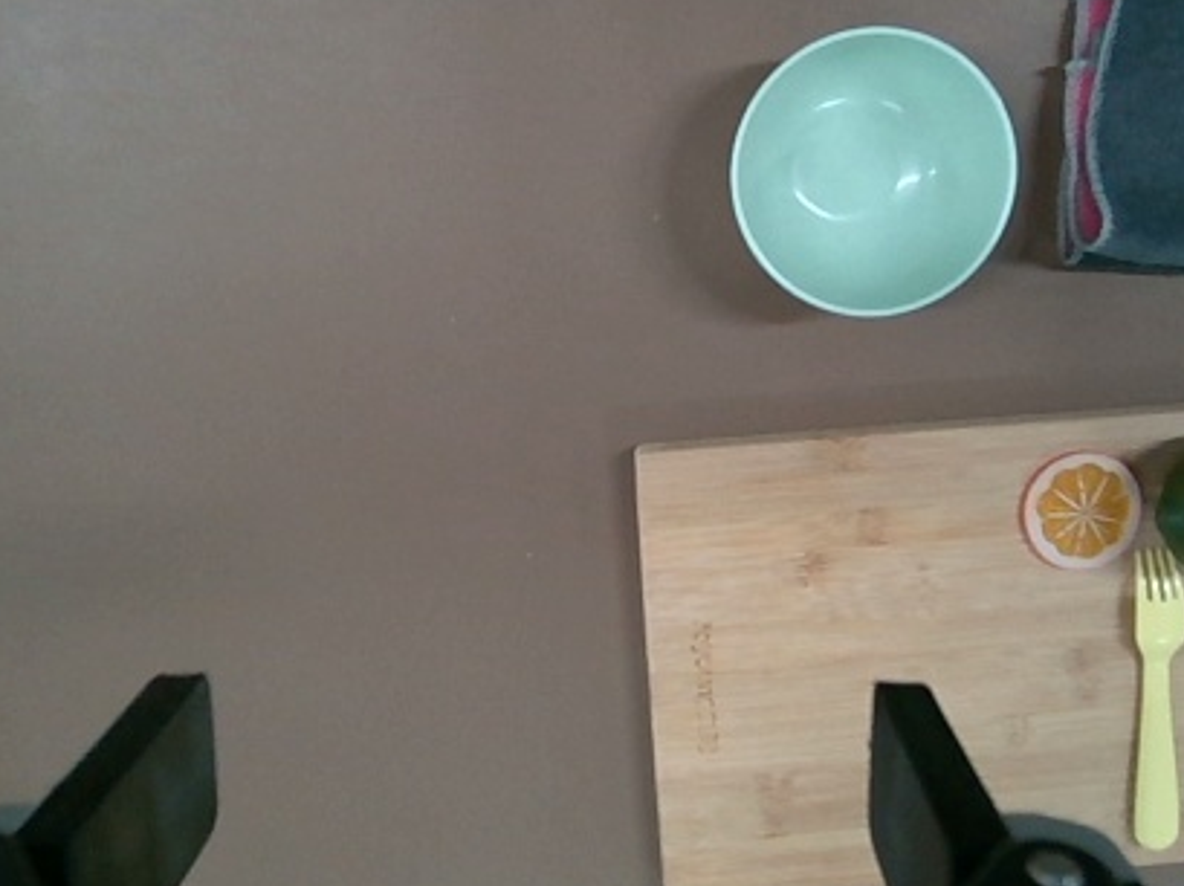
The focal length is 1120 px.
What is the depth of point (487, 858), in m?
0.569
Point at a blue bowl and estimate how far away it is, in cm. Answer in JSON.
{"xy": [872, 169], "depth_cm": 50.7}
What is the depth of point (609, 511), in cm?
54.3
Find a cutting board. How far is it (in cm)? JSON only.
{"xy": [823, 566], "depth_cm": 53.5}
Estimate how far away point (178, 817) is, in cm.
13.8
